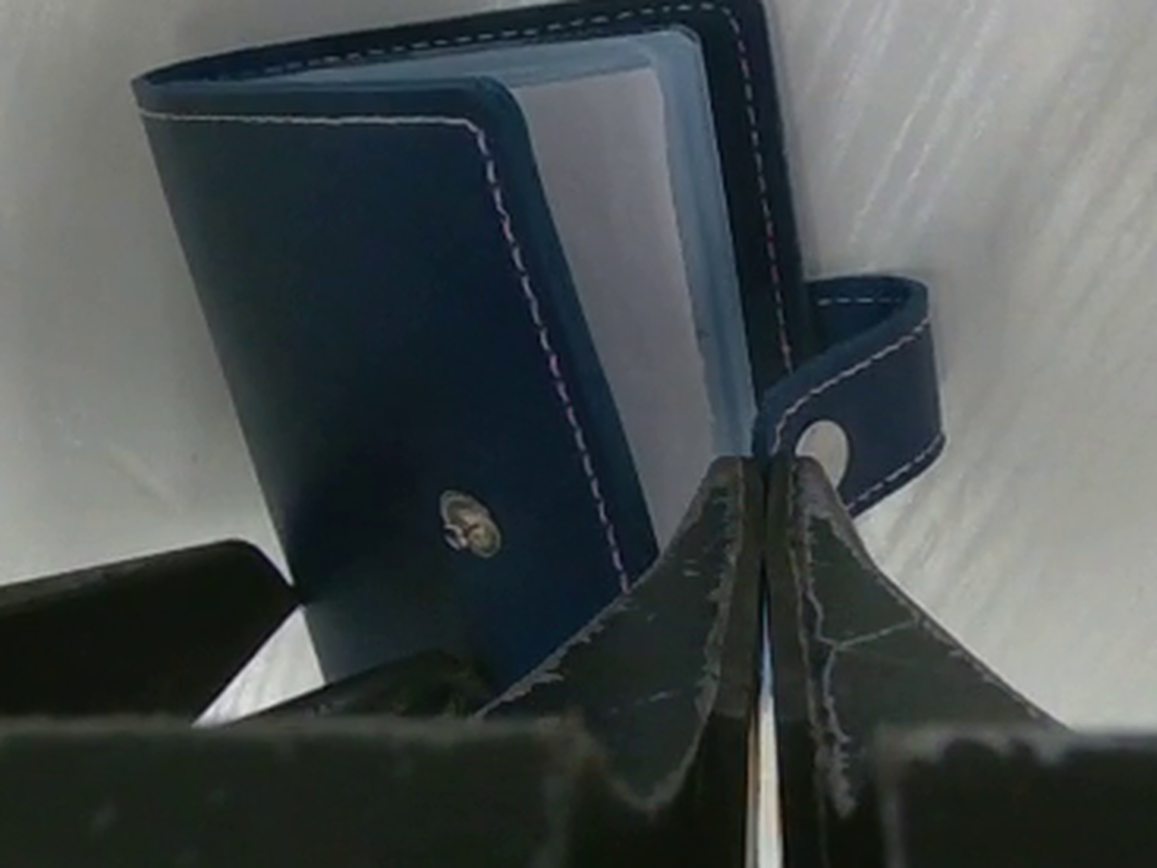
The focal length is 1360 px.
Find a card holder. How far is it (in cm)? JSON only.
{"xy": [419, 218], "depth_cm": 14.4}
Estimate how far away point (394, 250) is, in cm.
14.8
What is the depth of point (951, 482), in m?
0.192
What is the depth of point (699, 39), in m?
0.161
